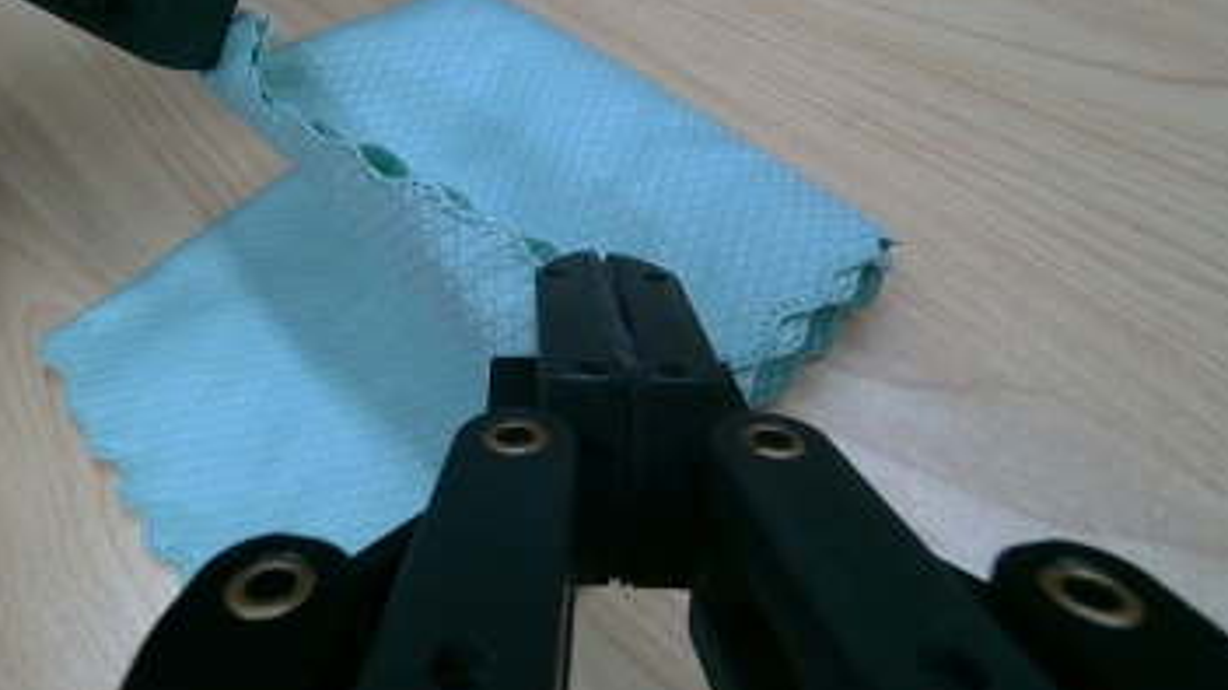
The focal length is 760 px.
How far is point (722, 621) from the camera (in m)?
0.071
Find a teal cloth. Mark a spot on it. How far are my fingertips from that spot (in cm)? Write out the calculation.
Where the fingertips would meet: at (597, 338), depth ~ 11.2 cm
Teal cloth: at (274, 373), depth ~ 16.4 cm
Ahead = object depth - fingertip depth = 16.4 - 11.2 = 5.2 cm
Right of the fingertips ~ -6.6 cm
Down from the fingertips ~ 1.1 cm
Total distance = sqrt(ahead**2 + right**2 + down**2) = sqrt(5.2**2 + (-6.6)**2 + 1.1**2) = 8.5 cm
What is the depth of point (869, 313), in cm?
15.2
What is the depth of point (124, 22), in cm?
14.2
